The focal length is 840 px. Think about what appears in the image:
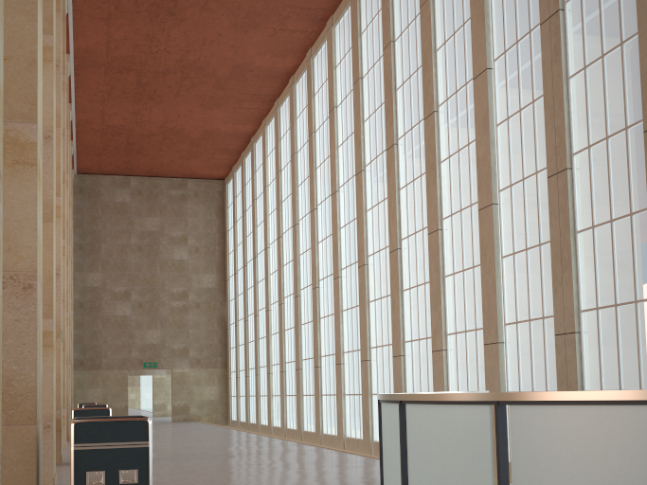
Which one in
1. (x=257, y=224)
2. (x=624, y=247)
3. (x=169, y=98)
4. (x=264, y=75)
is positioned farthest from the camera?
(x=257, y=224)

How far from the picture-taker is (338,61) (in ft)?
115

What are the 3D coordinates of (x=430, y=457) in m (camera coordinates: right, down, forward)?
(1.22, 2.44, 9.39)

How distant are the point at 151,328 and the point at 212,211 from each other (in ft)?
31.2

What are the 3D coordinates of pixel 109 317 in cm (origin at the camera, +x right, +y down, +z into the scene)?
(-1480, 519, 5740)

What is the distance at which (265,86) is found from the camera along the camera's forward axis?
143 ft

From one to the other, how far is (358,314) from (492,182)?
1146 centimetres

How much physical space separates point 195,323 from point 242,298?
6.02 metres

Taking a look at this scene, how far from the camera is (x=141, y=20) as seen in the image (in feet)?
117

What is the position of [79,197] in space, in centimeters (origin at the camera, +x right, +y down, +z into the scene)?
(-1695, -309, 5832)

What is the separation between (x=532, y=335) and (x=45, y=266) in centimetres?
1104

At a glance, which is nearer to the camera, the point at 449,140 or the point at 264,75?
the point at 449,140

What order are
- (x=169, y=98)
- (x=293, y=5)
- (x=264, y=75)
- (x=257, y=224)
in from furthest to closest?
(x=257, y=224)
(x=169, y=98)
(x=264, y=75)
(x=293, y=5)

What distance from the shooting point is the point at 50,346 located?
17444 mm

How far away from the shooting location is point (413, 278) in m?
26.6

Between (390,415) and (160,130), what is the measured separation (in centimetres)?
4096

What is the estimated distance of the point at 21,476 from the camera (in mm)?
10793

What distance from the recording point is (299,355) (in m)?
39.6

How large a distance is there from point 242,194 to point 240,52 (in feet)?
53.0

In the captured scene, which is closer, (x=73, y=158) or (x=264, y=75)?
(x=264, y=75)

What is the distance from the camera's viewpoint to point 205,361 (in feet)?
192

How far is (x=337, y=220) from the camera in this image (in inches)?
1347
